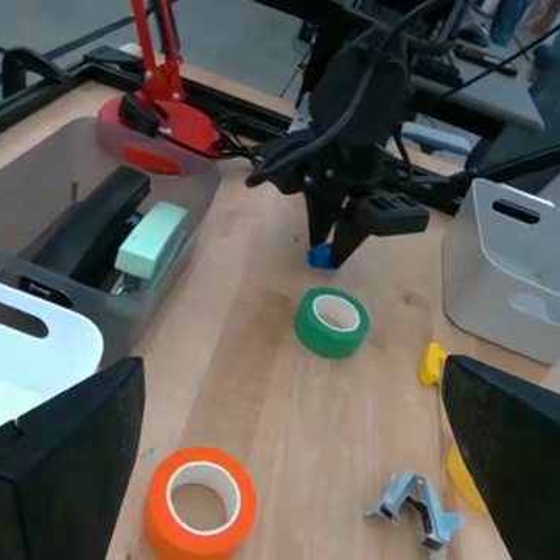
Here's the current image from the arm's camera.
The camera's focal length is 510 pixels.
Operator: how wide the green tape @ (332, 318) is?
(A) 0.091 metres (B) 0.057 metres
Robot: B
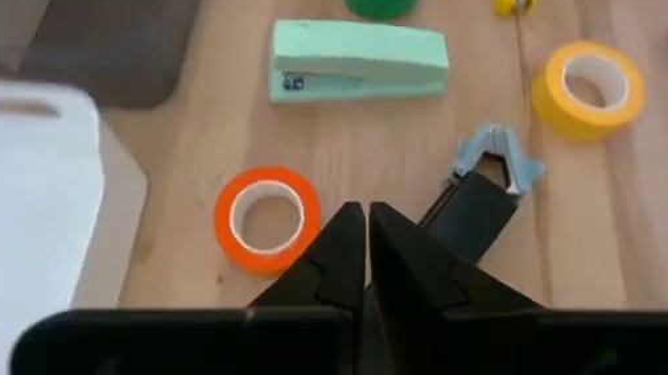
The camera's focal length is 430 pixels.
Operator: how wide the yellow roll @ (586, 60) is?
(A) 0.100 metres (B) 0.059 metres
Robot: B
